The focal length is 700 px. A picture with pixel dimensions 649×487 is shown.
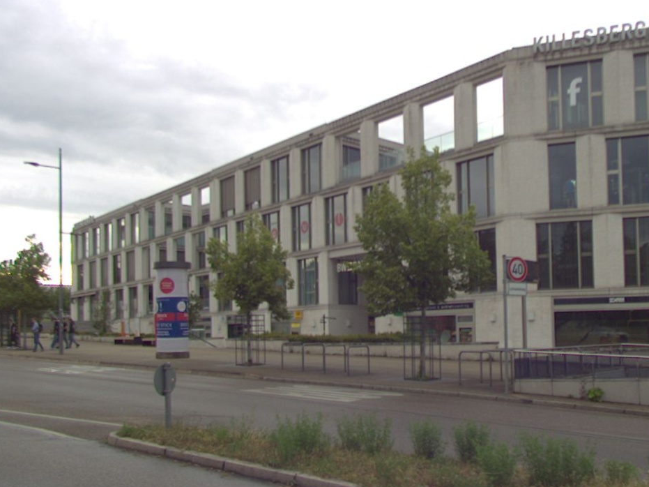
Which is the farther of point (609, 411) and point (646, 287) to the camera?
point (646, 287)

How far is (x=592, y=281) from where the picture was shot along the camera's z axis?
1344 inches

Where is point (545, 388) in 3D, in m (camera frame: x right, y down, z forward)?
(5.06, 3.20, 15.43)

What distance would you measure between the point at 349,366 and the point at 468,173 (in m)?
17.4

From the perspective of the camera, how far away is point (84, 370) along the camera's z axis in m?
27.5

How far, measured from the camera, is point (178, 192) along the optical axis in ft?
225

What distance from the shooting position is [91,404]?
48.0 feet

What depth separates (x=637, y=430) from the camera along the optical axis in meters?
10.9

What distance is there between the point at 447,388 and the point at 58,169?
26.6m

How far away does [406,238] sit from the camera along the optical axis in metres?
20.6

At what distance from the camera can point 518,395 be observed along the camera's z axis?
15.5 metres

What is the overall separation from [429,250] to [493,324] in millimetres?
18123

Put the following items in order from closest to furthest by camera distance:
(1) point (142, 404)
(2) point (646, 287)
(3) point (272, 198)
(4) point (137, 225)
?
1. (1) point (142, 404)
2. (2) point (646, 287)
3. (3) point (272, 198)
4. (4) point (137, 225)

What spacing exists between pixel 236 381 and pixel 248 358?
8643mm

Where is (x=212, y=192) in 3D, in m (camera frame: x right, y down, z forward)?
(-9.75, -4.25, 62.77)

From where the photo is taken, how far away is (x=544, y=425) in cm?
1166

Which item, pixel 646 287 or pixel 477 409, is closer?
pixel 477 409

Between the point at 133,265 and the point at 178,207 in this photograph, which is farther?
the point at 133,265

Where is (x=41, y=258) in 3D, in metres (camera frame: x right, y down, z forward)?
(-16.51, 0.91, 41.86)

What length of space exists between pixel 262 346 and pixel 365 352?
250 inches

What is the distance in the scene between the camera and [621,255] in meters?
33.5

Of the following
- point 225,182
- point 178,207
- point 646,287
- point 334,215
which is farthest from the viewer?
point 178,207

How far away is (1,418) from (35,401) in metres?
3.47
